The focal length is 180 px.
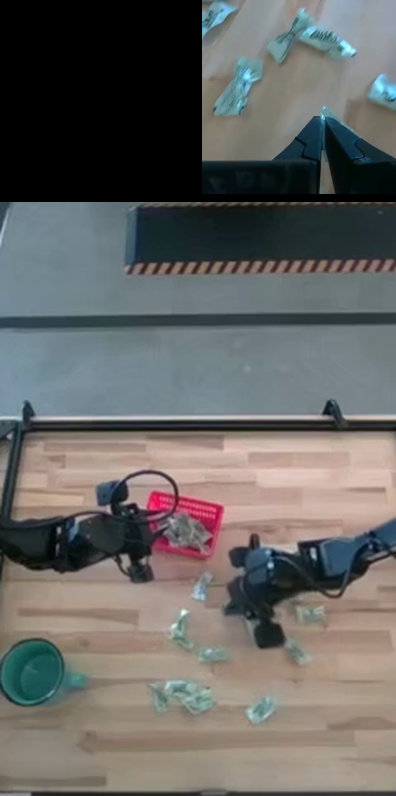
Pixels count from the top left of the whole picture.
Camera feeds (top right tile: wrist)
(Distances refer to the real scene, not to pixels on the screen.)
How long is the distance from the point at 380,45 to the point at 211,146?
0.561ft

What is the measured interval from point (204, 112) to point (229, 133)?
0.029 meters

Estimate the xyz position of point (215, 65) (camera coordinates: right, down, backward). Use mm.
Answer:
(-75, -29, -163)

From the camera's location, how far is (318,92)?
0.482ft

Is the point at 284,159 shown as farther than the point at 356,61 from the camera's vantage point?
No

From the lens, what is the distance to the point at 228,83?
15.4 centimetres

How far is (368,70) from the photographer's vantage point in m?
0.154

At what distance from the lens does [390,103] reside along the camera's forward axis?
0.132 m

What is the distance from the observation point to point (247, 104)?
5.73 inches

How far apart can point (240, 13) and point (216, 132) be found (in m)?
0.129

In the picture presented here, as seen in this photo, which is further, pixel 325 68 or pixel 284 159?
pixel 325 68

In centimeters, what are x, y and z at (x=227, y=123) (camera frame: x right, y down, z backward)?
(-5.5, 2.0, -13.9)

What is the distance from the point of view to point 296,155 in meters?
0.061

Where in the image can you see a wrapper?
(325, 114)

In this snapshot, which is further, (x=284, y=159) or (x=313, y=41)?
(x=313, y=41)

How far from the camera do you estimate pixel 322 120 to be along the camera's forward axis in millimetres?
101

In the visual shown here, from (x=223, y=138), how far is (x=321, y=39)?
0.116 m

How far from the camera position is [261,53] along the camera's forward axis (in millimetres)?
167
